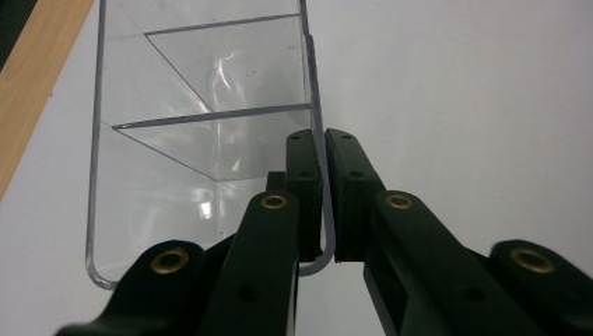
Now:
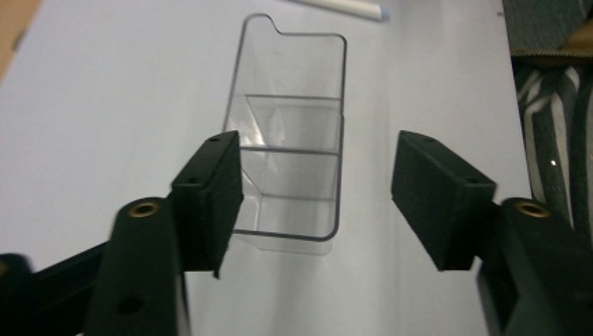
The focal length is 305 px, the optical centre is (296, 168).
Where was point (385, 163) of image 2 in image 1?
[564, 161]
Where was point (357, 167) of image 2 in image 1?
[522, 161]
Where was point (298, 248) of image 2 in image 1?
hidden
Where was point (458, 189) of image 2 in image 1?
on the gripper
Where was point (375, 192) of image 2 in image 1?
[546, 198]
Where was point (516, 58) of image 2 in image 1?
out of view
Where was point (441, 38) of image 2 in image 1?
out of view
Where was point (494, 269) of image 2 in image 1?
on the gripper
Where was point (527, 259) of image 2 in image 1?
on the gripper
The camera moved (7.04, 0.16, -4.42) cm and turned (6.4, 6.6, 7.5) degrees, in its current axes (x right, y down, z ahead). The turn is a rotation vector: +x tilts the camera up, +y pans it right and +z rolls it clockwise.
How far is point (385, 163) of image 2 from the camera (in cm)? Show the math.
Match in image 1: (564, 161)
Lens distortion: small
With the camera's turn undone = (564, 161) rotated by (-6.4, -6.6, -7.5) degrees = (506, 164)
Parallax in x = 506 - 385 = 121 px
Pixels from centre = 506 - 296 = 210 px
Depth = (focal length * move right - pixels from centre * move ahead) / parallax = (305 * 7.04 - 210 * (-4.42)) / 121 = (2147.2 - (-928.2)) / 121 = 3075.4 / 121 = 25.4 cm
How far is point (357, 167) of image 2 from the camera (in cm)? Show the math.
Match in image 1: (522, 161)
Lens distortion: small
With the camera's turn undone = (522, 161) rotated by (-6.4, -6.6, -7.5) degrees = (471, 169)
Parallax in x = 471 - 357 = 114 px
Pixels from centre = 471 - 296 = 175 px
Depth = (focal length * move right - pixels from centre * move ahead) / parallax = (305 * 7.04 - 175 * (-4.42)) / 114 = (2147.2 - (-773.5)) / 114 = 2920.7 / 114 = 25.6 cm
